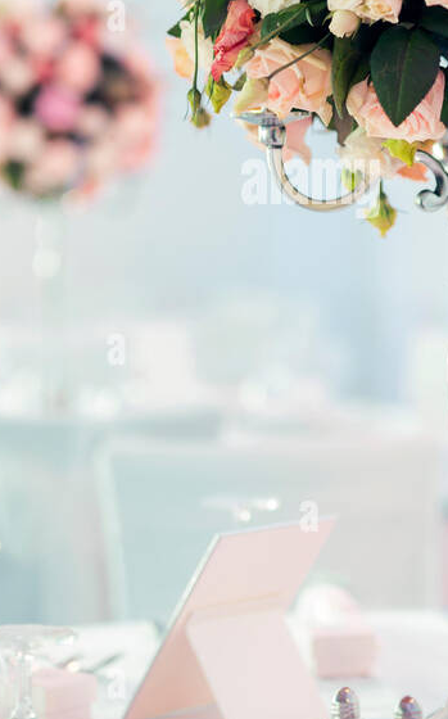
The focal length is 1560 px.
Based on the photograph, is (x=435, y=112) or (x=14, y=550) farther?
(x=14, y=550)

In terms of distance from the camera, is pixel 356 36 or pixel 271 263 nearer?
pixel 356 36

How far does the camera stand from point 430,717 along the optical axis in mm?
1420

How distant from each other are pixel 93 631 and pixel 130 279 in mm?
6829

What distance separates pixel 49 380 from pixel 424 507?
157 cm

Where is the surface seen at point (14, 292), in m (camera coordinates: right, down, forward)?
(-1.16, -0.38, 8.71)

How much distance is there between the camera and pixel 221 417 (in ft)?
11.2

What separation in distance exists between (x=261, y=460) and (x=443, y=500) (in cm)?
228

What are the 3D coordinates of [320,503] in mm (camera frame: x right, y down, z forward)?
(169, 252, 2746)

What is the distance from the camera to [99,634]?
2.12 m

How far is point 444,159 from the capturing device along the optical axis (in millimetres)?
1348

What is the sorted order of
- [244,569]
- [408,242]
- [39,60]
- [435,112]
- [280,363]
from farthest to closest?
[408,242], [280,363], [39,60], [244,569], [435,112]

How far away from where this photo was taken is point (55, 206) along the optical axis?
4.34 metres

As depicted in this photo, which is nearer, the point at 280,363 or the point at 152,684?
the point at 152,684

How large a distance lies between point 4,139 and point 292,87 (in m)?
3.08

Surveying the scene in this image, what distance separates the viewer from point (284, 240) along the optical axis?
9069mm

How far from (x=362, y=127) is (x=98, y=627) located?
1091mm

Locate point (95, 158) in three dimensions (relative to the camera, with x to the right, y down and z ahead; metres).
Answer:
(-0.36, -0.56, 4.30)

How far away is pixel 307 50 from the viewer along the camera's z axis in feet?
4.17

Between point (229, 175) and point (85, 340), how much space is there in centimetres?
166

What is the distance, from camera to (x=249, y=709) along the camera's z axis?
1.58 m

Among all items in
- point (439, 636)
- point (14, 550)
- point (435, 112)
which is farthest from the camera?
point (14, 550)

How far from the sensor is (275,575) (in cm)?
163
